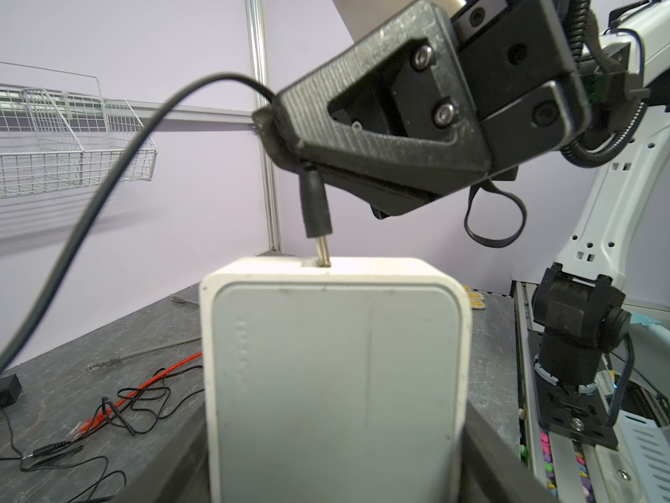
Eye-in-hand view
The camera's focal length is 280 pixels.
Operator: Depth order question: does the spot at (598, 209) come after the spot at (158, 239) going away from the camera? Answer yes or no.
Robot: no
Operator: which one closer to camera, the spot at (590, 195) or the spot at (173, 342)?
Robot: the spot at (590, 195)
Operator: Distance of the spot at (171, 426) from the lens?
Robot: 13.7 in
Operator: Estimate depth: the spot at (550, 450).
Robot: 12.7 in
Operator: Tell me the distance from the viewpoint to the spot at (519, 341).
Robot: 19.9 in
